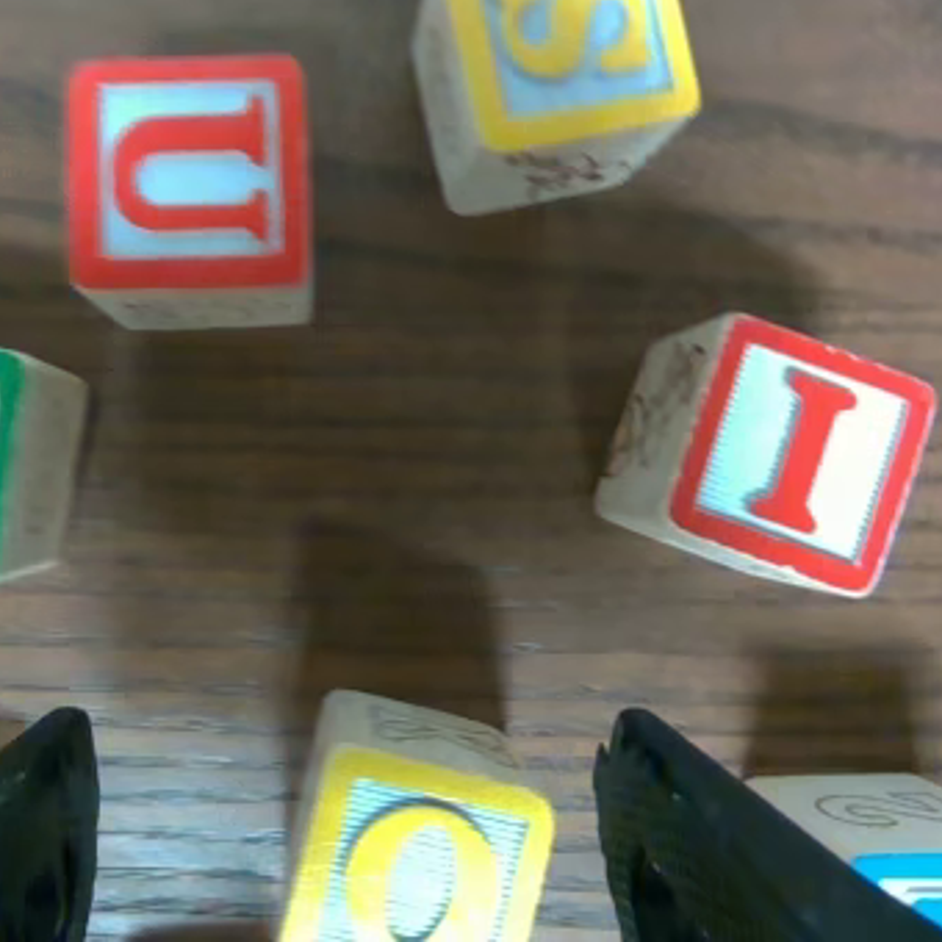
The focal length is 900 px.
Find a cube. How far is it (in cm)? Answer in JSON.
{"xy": [425, 813], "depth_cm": 11.2}
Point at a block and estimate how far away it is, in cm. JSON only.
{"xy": [184, 128], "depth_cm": 11.4}
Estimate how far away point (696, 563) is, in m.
0.14
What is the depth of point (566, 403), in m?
0.14
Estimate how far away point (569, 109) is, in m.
0.12
